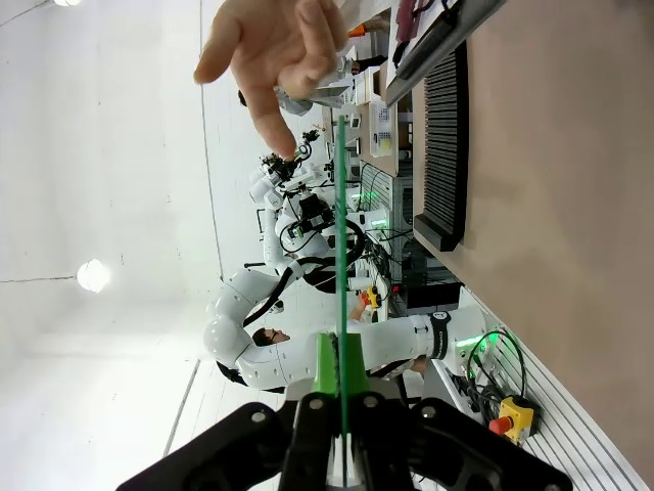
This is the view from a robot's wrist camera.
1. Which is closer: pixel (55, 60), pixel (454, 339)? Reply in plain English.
Between pixel (454, 339) and pixel (55, 60), the nearer to the camera turns out to be pixel (454, 339).
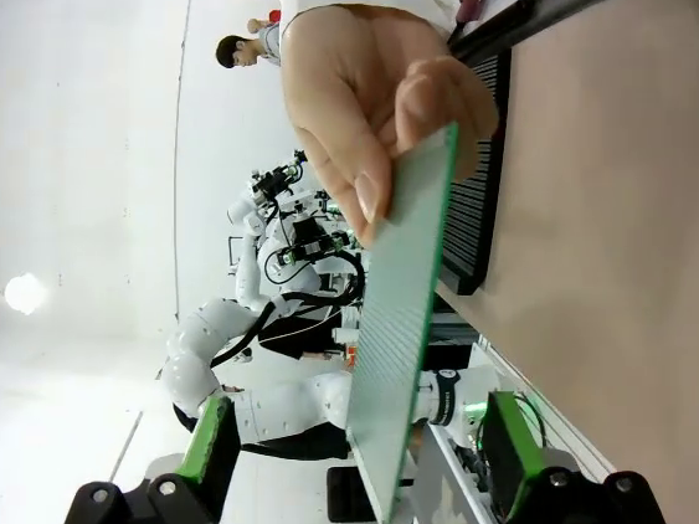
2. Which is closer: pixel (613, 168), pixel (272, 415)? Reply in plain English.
Between pixel (272, 415) and pixel (613, 168), the nearer to the camera turns out to be pixel (613, 168).
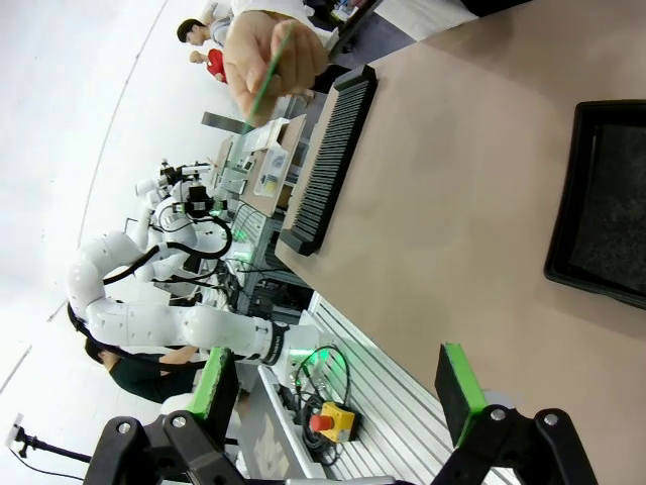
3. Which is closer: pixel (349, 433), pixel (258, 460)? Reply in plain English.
Between pixel (258, 460) and pixel (349, 433), the nearer to the camera turns out to be pixel (349, 433).
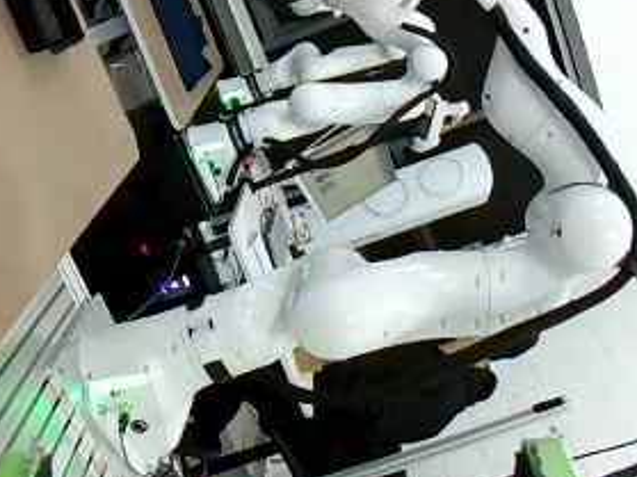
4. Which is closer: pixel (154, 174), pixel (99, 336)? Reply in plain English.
Between pixel (99, 336) and pixel (154, 174), the nearer to the camera turns out to be pixel (99, 336).
